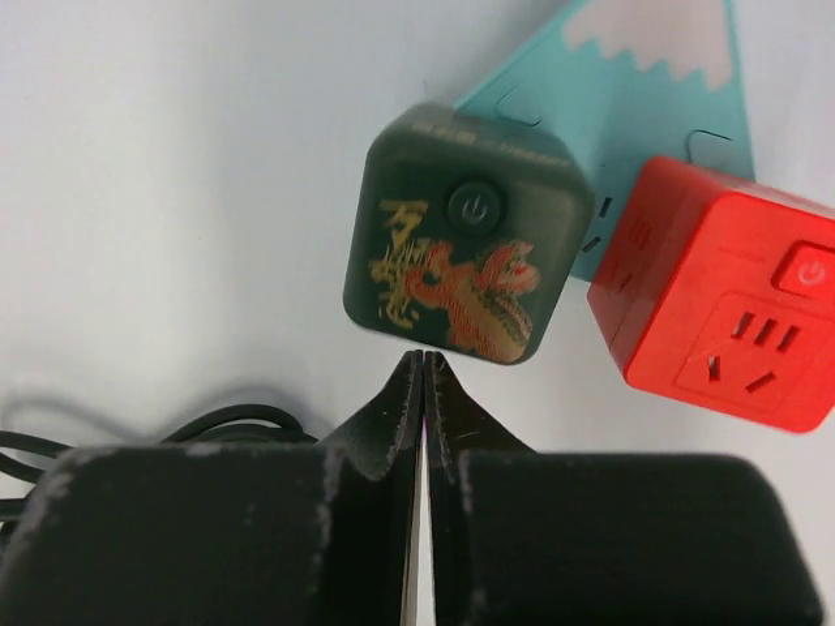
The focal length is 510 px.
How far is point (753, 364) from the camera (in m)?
0.139
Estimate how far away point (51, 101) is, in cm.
21.9
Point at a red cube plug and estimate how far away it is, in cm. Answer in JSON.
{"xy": [711, 294], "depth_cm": 13.5}
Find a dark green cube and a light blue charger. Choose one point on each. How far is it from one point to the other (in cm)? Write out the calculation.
Dark green cube: pixel (474, 214), depth: about 12.5 cm
Light blue charger: pixel (633, 81), depth: about 20.0 cm
Difference across the image: about 9.8 cm
Depth difference = 20.0 - 12.5 = 7.5 cm
Total distance = sqrt(difference across the image^2 + depth difference^2) = sqrt(9.8^2 + 7.5^2) = 12.3 cm
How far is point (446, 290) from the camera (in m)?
0.135
